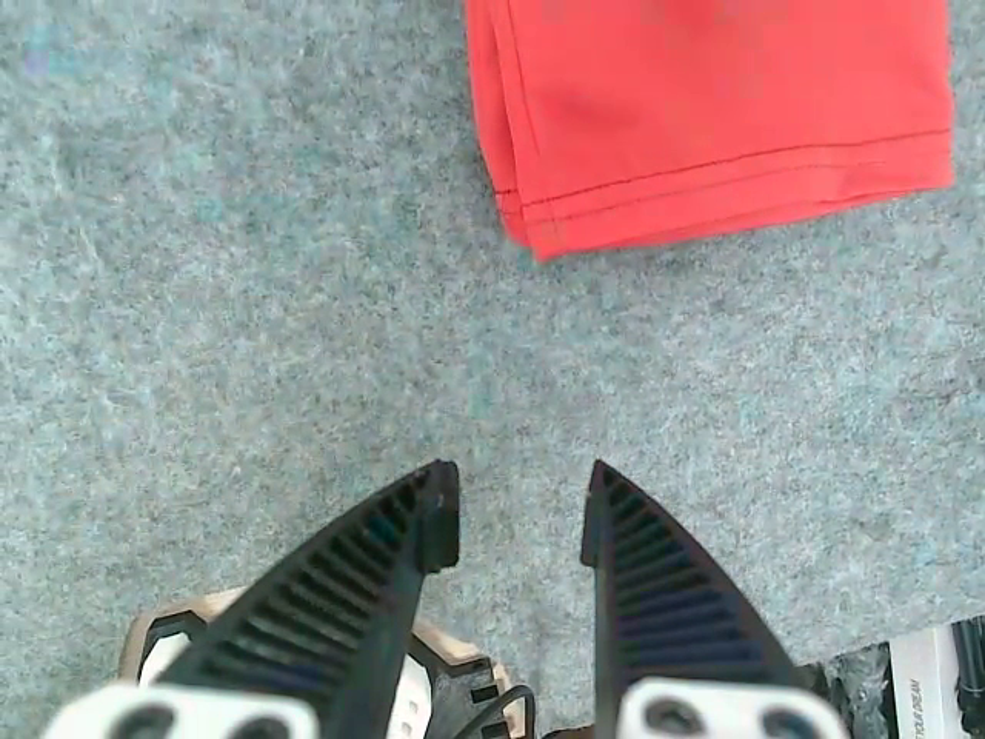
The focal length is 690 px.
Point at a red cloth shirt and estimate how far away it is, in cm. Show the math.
Pixel: (641, 122)
Opposite edges: (477, 129), (950, 129)
Size in the image = 950 - 477 = 473 px
True size: about 14.7 cm
Depth = focal length * true size / size in the image = 690 * 14.7 / 473 = 21.4 cm
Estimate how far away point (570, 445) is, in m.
0.25
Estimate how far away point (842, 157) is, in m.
0.22
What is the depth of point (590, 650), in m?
0.27
